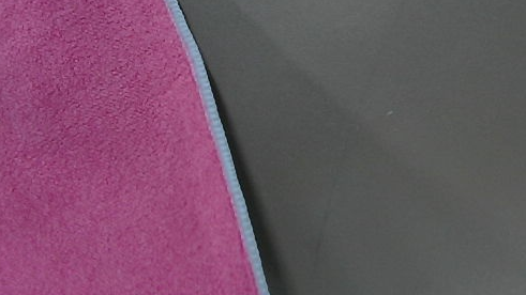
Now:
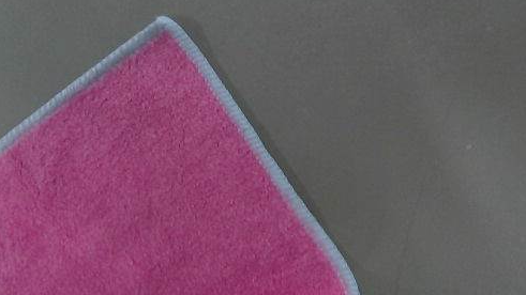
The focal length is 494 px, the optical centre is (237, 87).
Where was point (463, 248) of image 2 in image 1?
[384, 218]
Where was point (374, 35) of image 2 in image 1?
[301, 1]
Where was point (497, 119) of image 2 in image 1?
[419, 86]
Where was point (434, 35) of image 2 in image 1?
[359, 2]
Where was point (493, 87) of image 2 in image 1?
[415, 54]
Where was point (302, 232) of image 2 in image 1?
[225, 199]
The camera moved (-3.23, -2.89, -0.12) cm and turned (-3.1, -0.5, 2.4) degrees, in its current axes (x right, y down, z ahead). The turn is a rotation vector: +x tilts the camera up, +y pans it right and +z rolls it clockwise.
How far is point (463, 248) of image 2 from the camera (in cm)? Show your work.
Same point in image 1: (384, 218)
Lens distortion: small
Without the rotation = (384, 218) rotated by (3.1, 0.5, -2.4) degrees = (392, 184)
Parallax in x = 392 - 463 = -71 px
Pixels from centre = 392 - 237 = 155 px
Depth = (focal length · move right - pixels from centre · move ahead) / parallax = (494 · (-3.23) - 155 · (-0.12)) / (-71) = (-1595.62 - (-18.6)) / (-71) = -1577.02 / (-71) = 22.2 cm
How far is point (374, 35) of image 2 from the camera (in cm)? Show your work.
Same point in image 1: (301, 1)
Lens distortion: small
Without the rotation = (301, 1) rotated by (3.1, 0.5, -2.4) degrees = (302, -30)
Parallax in x = 302 - 374 = -72 px
Pixels from centre = 302 - 237 = 65 px
Depth = (focal length · move right - pixels from centre · move ahead) / parallax = (494 · (-3.23) - 65 · (-0.12)) / (-72) = (-1595.62 - (-7.8)) / (-72) = -1587.82 / (-72) = 22.1 cm
